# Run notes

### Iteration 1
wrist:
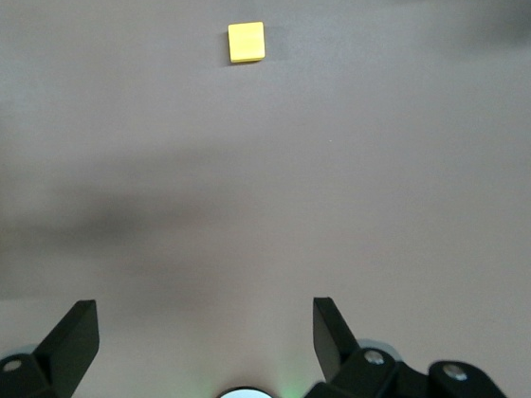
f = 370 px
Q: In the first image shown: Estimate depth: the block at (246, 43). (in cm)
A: 51.4

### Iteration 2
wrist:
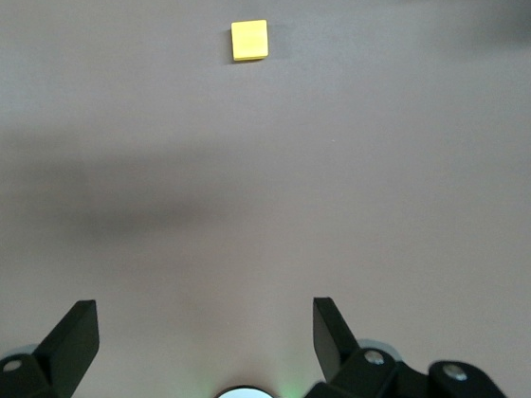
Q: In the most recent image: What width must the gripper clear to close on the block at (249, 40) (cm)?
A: 5.2
